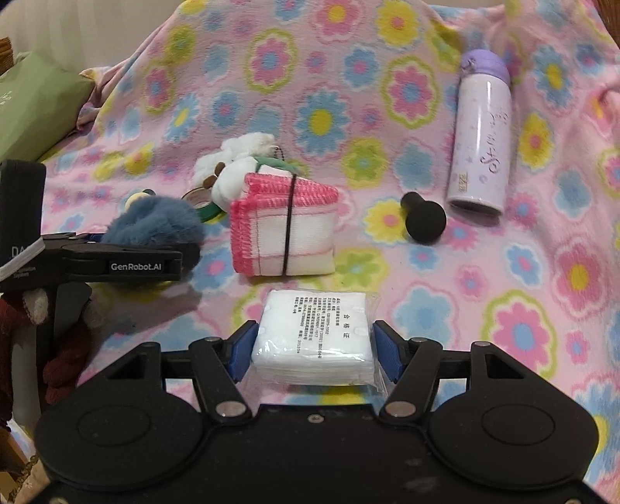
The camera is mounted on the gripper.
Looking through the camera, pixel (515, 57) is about 208 millimeters away.
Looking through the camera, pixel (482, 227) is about 252 millimeters away.
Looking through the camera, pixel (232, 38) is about 272 millimeters away.
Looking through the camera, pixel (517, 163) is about 246 millimeters away.
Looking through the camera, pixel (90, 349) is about 167 millimeters away.
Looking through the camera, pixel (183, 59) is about 291 millimeters away.
